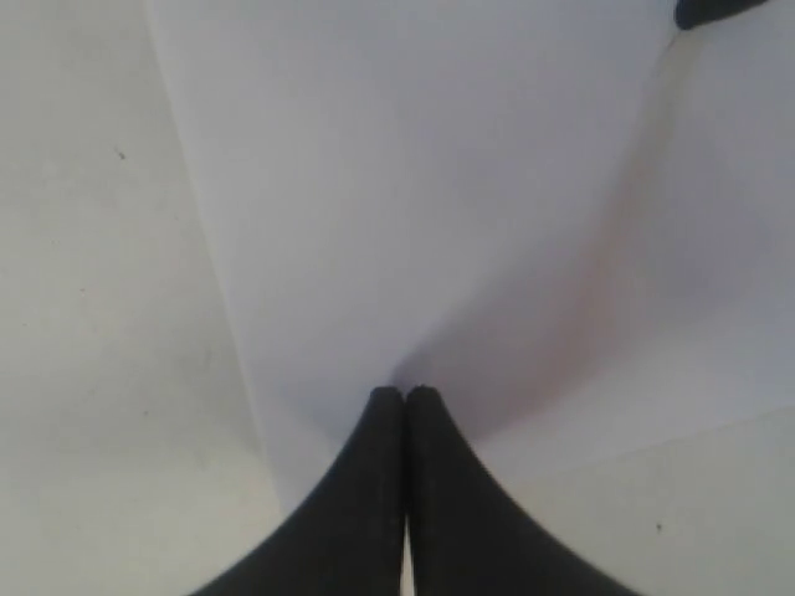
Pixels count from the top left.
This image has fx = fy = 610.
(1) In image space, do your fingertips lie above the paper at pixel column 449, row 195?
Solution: No.
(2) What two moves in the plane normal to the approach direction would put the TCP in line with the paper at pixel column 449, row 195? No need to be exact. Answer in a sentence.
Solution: Translate 1 cm to the right and 4 cm up.
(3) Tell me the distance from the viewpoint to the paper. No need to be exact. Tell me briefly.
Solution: 12 cm from the camera.
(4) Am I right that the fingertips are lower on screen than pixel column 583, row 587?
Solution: No.
